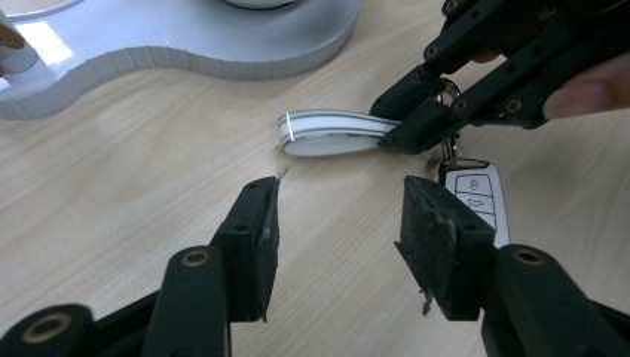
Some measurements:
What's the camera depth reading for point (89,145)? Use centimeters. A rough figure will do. 16 cm.
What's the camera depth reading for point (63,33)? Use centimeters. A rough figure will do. 17 cm.
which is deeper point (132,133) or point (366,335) Point (132,133).
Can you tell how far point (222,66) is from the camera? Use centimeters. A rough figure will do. 19 cm.
